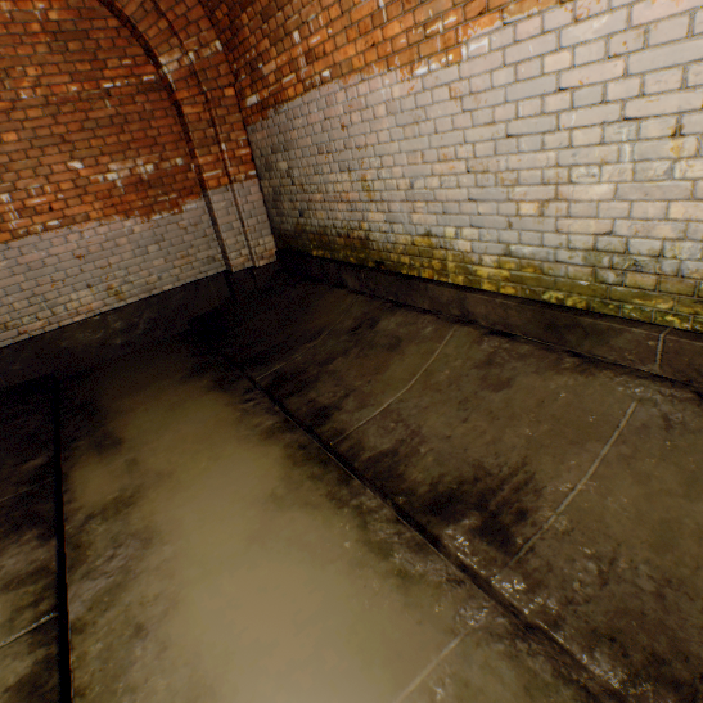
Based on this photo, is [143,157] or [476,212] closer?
[476,212]

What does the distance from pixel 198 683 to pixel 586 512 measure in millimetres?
1858

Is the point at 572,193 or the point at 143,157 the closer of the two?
the point at 572,193

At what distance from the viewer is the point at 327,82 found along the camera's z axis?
11.3 feet

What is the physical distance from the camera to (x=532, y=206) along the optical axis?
251 centimetres

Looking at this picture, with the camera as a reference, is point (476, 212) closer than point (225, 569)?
No

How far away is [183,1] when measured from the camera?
13.5 ft

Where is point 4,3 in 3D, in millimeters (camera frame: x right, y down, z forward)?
(-3365, -3380, 3645)

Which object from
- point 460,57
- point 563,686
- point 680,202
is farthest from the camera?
point 460,57

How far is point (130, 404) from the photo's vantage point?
3.99 m

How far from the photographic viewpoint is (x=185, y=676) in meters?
1.81

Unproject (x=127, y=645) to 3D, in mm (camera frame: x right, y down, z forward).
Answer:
(-1058, 1380, 1956)

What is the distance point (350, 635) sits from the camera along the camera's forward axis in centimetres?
185

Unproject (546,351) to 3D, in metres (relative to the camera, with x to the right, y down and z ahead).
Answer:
(1.22, -0.01, 2.65)

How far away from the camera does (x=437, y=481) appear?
91.9 inches

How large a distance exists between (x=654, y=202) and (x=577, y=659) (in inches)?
78.2

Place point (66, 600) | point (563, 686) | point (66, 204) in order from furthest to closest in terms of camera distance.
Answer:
point (66, 204), point (66, 600), point (563, 686)

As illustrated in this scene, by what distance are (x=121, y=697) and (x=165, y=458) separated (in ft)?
5.20

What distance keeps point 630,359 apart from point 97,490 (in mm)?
3570

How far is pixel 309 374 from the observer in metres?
3.59

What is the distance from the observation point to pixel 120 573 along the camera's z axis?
2304 mm

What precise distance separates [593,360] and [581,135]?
4.05ft

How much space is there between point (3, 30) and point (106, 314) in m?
2.96
